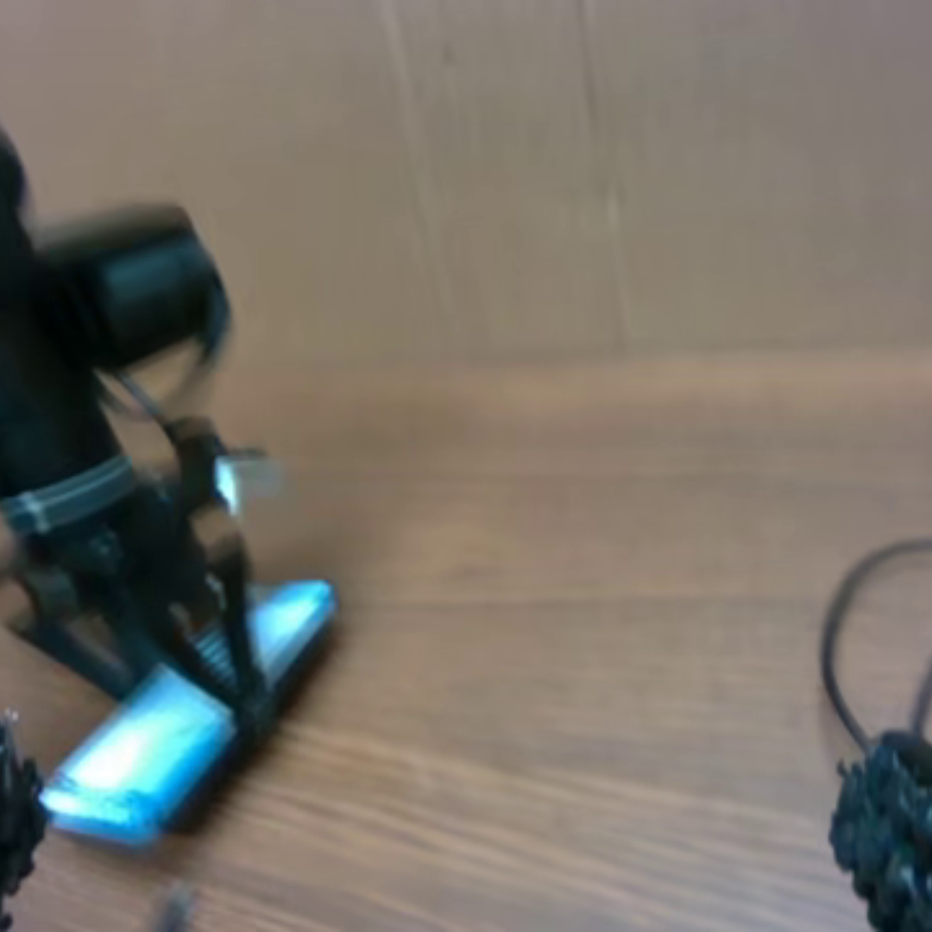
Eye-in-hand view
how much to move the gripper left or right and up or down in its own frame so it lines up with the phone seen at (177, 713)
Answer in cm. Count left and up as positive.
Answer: [12.8, -19.1]
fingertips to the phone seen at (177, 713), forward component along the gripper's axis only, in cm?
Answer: 22.6
